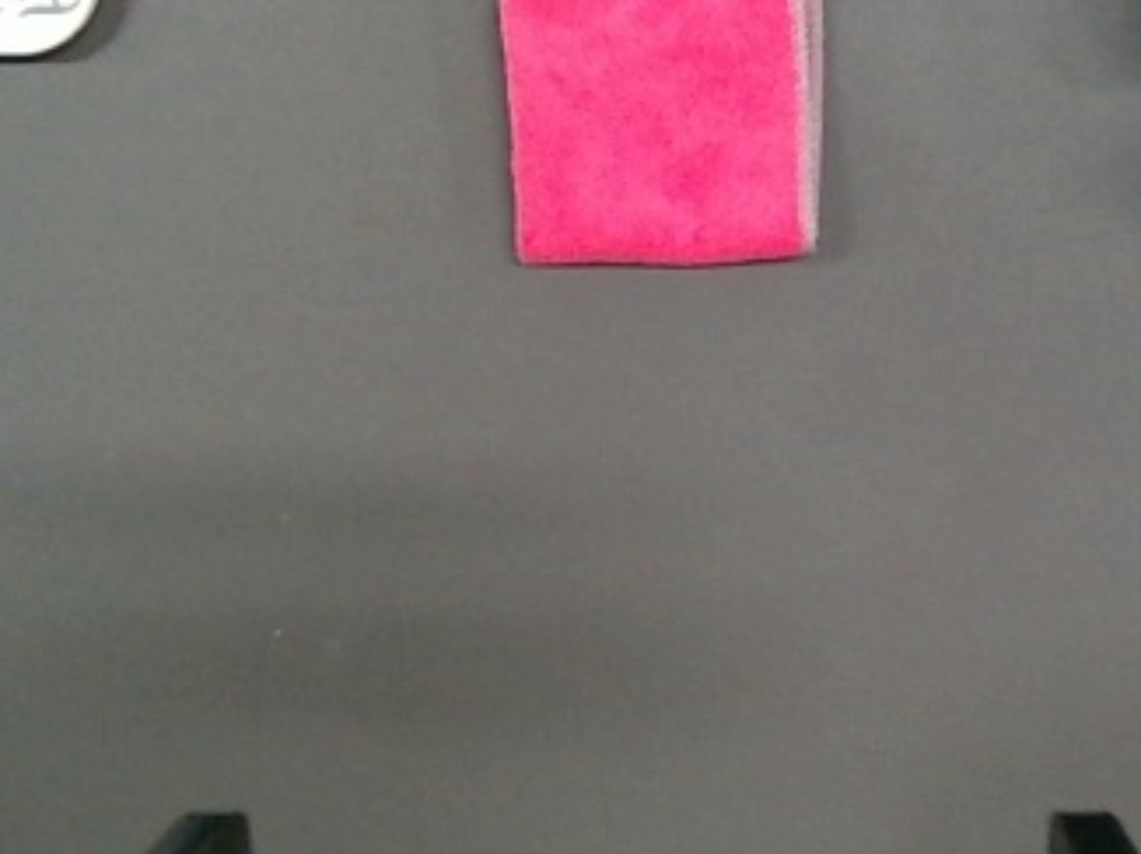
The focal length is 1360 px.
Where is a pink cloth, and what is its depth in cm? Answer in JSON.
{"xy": [659, 64], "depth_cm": 52.6}
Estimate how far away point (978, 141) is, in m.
0.55
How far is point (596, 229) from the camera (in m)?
0.54
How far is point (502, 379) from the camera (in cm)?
56.9
